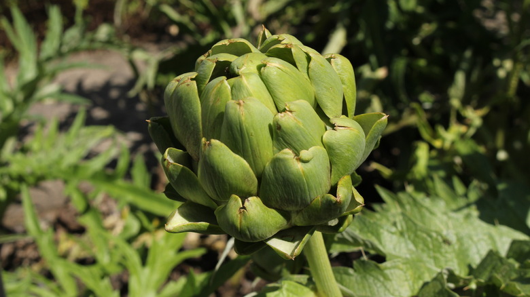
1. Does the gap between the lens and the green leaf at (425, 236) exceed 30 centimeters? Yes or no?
Yes
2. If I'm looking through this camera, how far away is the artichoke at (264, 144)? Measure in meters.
Approximately 0.347 meters
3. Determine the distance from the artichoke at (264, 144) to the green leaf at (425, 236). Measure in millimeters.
Approximately 171 millimeters
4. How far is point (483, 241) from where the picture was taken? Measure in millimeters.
Approximately 492 millimeters
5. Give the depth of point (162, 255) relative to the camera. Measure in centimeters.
Approximately 63.1 centimeters
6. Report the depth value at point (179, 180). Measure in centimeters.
Approximately 36.1 centimeters
